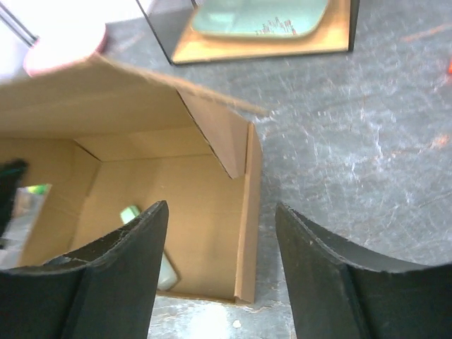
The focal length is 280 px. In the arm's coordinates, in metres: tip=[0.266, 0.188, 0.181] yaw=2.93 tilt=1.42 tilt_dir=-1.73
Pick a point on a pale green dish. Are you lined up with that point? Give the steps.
Pale green dish: at (284, 19)
Going straight down, the gripper lands at: (270, 270)
Gap right in the picture: about 0.063 m
Gap up in the picture: about 0.365 m
Picture right, in the arm's axes = (cos(yaw), sin(yaw)) = (cos(2.93), sin(2.93)) = (-0.978, 0.210)
Picture up, in the arm's axes = (-sin(yaw), cos(yaw)) = (-0.210, -0.978)
Move = gap right * picture right + gap up * picture up = 0.063 * (-0.978, 0.210) + 0.365 * (-0.210, -0.978) = (-0.138, -0.344) m
New position = tip + move = (0.266, 0.188) + (-0.138, -0.344) = (0.128, -0.156) m
Distance to move = sqrt((-0.138)^2 + (-0.344)^2) = 0.371 m
Lined up (within 0.02 m)? 0.371 >= 0.02, so no
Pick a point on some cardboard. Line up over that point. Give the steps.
Cardboard: at (118, 135)
Going straight down, the gripper lands at: (270, 270)
Gap right in the picture: about -0.169 m
Gap up in the picture: about 0.162 m
Picture right, in the arm's axes = (cos(yaw), sin(yaw)) = (cos(2.93), sin(2.93)) = (-0.978, 0.210)
Picture up, in the arm's axes = (-sin(yaw), cos(yaw)) = (-0.210, -0.978)
Move = gap right * picture right + gap up * picture up = -0.169 * (-0.978, 0.210) + 0.162 * (-0.210, -0.978) = (0.131, -0.194) m
New position = tip + move = (0.266, 0.188) + (0.131, -0.194) = (0.397, -0.006) m
Distance to move = sqrt(0.131^2 + (-0.194)^2) = 0.234 m
Lined up before moving (within 0.02 m)? 0.234 >= 0.02, so no
